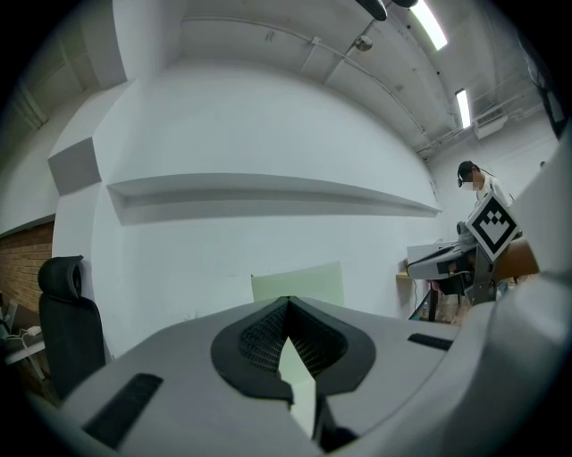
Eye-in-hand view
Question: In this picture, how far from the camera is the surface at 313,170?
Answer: Estimated at 709 millimeters.

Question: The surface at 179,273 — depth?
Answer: The camera is 503 millimeters from the surface at 179,273.

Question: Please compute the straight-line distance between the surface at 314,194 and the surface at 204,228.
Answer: Roughly 697 millimeters in a straight line.

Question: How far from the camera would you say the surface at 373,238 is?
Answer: Approximately 1048 millimeters.

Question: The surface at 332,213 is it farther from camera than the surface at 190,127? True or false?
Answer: True.

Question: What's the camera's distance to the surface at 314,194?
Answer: Estimated at 889 millimeters.

